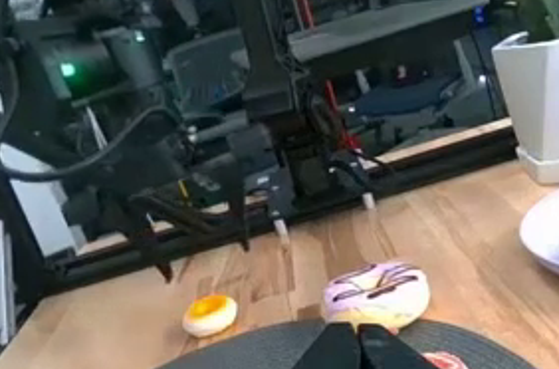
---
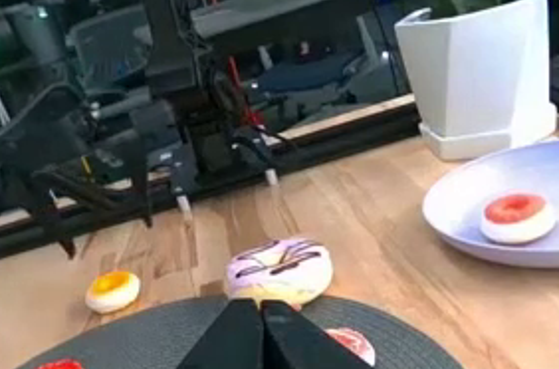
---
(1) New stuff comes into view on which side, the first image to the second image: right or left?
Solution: right
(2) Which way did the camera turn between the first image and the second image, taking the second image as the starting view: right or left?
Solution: left
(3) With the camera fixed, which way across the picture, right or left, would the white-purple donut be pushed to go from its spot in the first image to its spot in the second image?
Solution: left
